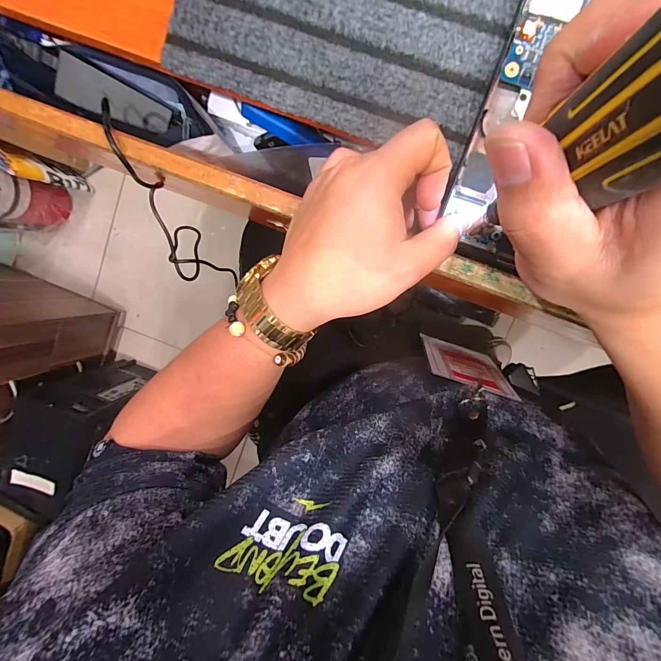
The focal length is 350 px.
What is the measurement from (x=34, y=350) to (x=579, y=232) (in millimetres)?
1132

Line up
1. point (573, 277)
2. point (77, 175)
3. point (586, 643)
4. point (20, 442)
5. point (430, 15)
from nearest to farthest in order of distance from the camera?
point (573, 277) → point (586, 643) → point (430, 15) → point (20, 442) → point (77, 175)

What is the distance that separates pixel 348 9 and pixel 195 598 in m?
0.380

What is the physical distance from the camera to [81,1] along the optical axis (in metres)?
0.264

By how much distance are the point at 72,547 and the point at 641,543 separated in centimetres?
36.9

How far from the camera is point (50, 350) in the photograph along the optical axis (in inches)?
36.36

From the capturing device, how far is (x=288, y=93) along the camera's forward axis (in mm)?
257

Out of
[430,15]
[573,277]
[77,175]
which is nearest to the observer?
[573,277]

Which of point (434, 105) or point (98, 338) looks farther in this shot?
point (98, 338)

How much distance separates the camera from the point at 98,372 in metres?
1.106

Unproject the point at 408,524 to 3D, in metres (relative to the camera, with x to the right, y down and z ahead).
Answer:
(0.051, 0.125, 0.226)

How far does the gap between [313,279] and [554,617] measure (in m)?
0.236

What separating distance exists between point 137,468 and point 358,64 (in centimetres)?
34.1

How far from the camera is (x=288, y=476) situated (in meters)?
0.235

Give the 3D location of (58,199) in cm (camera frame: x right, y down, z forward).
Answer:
(-83.5, -40.2, 107.7)

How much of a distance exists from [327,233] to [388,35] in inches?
6.33

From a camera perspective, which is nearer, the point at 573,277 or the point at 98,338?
the point at 573,277

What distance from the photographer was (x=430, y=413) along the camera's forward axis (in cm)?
31.5

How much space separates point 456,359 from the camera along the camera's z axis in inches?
16.15

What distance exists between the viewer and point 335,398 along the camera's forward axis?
1.268 ft

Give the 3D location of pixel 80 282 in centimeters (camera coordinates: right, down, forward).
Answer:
(-83.0, -16.0, 116.5)

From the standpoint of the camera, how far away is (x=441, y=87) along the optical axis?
247 mm

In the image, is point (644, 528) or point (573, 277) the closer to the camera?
point (573, 277)
